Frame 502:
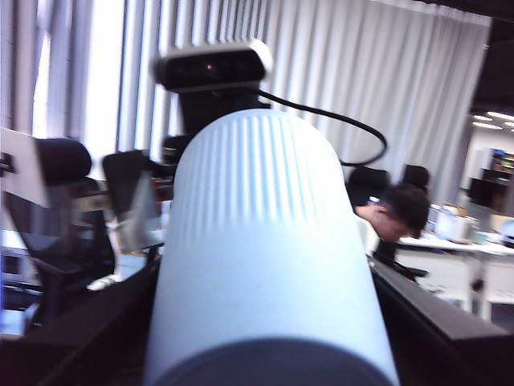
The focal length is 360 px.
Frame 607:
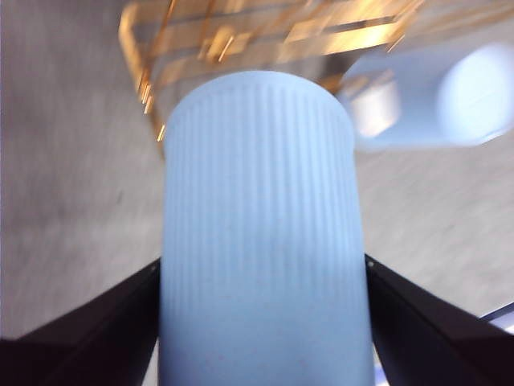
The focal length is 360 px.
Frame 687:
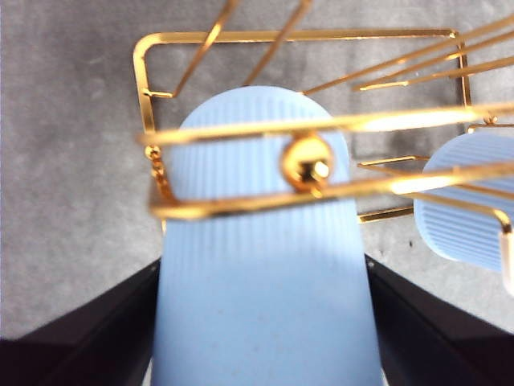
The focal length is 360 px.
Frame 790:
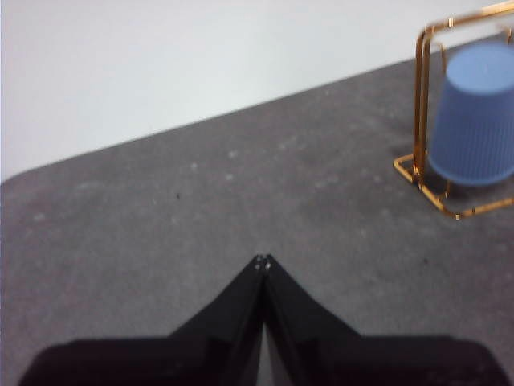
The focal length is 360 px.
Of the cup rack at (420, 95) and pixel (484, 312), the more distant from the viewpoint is the cup rack at (420, 95).
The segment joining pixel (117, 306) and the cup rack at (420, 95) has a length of 0.36 meters.
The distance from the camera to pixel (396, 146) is 0.50 meters.
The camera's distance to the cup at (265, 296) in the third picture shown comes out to 0.08 meters.
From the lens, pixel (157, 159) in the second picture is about 0.31 meters away.
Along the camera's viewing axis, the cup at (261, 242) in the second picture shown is 0.09 meters out.
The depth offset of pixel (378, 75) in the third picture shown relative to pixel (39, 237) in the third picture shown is 0.05 meters.
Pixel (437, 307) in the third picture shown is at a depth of 0.09 meters.
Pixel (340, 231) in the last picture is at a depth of 0.38 meters.
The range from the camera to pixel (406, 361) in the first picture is 0.10 meters.
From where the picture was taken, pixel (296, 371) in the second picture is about 0.08 meters away.
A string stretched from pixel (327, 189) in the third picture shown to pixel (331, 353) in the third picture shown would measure 0.04 meters.
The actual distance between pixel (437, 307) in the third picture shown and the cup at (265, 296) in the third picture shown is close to 0.04 meters.
